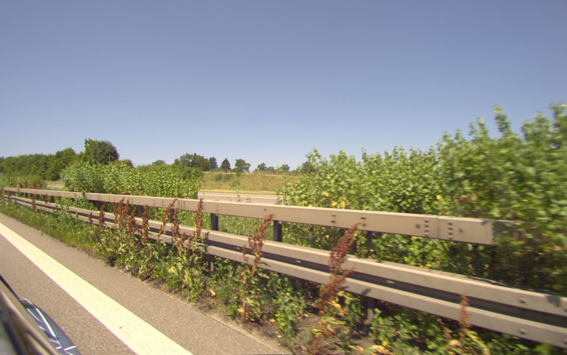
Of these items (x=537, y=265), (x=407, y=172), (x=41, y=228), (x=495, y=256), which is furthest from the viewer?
(x=41, y=228)

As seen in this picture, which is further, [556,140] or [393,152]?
[393,152]

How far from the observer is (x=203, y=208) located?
8063mm

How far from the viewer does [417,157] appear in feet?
13.2

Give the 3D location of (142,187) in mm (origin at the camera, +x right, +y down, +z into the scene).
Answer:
(-3484, 266, 7516)

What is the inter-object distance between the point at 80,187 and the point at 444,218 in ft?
31.4

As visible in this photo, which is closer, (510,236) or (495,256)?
(510,236)

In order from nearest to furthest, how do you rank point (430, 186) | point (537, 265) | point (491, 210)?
1. point (537, 265)
2. point (491, 210)
3. point (430, 186)

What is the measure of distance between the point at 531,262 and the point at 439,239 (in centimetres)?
58

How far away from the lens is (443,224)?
7.81ft

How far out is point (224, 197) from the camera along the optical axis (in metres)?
6.43

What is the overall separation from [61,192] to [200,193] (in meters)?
6.58

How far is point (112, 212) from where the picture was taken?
8284 millimetres

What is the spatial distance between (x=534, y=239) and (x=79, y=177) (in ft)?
33.6

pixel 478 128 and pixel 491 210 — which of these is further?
pixel 491 210

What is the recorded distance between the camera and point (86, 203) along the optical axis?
8365 millimetres

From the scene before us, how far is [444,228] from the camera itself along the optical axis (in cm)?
238

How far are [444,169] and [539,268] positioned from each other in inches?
40.3

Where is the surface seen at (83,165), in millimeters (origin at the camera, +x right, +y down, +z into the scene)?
(-5902, -309, 8885)

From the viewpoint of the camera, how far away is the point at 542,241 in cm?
194

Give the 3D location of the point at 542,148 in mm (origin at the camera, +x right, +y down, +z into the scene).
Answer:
(1920, -197, 2152)

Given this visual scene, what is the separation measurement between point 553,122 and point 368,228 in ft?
5.53

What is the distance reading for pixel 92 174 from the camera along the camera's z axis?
816 centimetres
